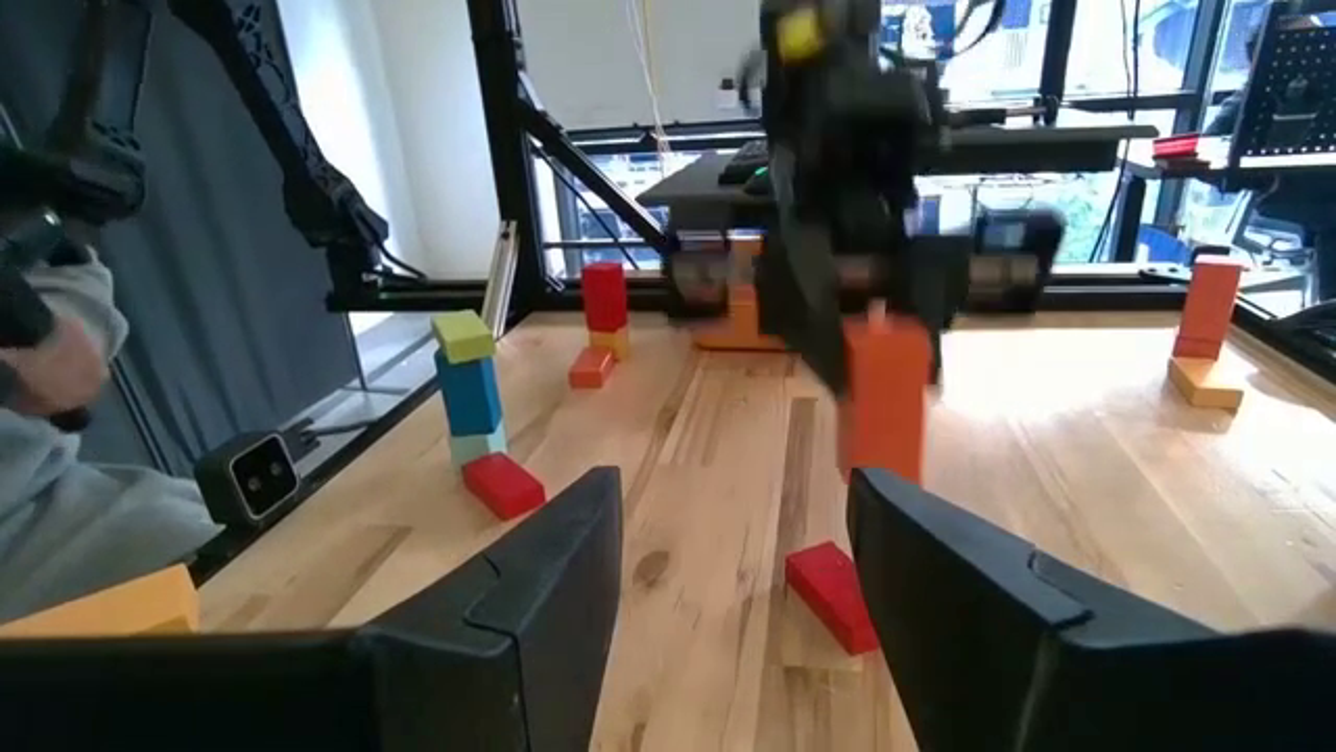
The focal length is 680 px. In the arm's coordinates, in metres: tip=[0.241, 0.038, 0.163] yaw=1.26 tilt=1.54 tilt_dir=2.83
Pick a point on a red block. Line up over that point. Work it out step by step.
Red block: at (508, 489)
Going straight down, the gripper lands: below the image
Error right in the image ≈ -0.128 m
Error up in the image ≈ 0.273 m
Image right, in the arm's axes = (cos(yaw), sin(yaw)) = (cos(1.26), sin(1.26)) = (0.306, 0.952)
Image up, in the arm's axes = (-sin(yaw), cos(yaw)) = (-0.952, 0.306)
Move = error right × image right + error up × image up = -0.128 × (0.306, 0.952) + 0.273 × (-0.952, 0.306) = (-0.299, -0.038) m
Goal = tip + move = (0.241, 0.038) + (-0.299, -0.038) = (-0.058, 0.000) m
Length of the move = √((-0.299)² + (-0.038)²) = 0.301 m
Lined up already (within 0.02 m)? 0.301 ≥ 0.02, so no
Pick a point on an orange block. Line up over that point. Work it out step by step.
Orange block: at (884, 410)
Going straight down, the gripper lands: below the image
Error right in the image ≈ 0.063 m
Error up in the image ≈ 0.138 m
Image right, in the arm's axes = (cos(yaw), sin(yaw)) = (cos(1.26), sin(1.26)) = (0.306, 0.952)
Image up, in the arm's axes = (-sin(yaw), cos(yaw)) = (-0.952, 0.306)
Move = error right × image right + error up × image up = 0.063 × (0.306, 0.952) + 0.138 × (-0.952, 0.306) = (-0.112, 0.102) m
Goal = tip + move = (0.241, 0.038) + (-0.112, 0.102) = (0.129, 0.140) m
Length of the move = √((-0.112)² + 0.102²) = 0.151 m
Lined up already (within 0.02 m)? 0.151 ≥ 0.02, so no
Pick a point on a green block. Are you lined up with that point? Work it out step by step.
Green block: at (466, 341)
Going straight down, the gripper lands: below the image
Error right in the image ≈ -0.147 m
Error up in the image ≈ 0.301 m
Image right, in the arm's axes = (cos(yaw), sin(yaw)) = (cos(1.26), sin(1.26)) = (0.306, 0.952)
Image up, in the arm's axes = (-sin(yaw), cos(yaw)) = (-0.952, 0.306)
Move = error right × image right + error up × image up = -0.147 × (0.306, 0.952) + 0.301 × (-0.952, 0.306) = (-0.332, -0.048) m
Goal = tip + move = (0.241, 0.038) + (-0.332, -0.048) = (-0.091, -0.010) m
Length of the move = √((-0.332)² + (-0.048)²) = 0.335 m
Lined up (within 0.02 m)? 0.335 ≥ 0.02, so no
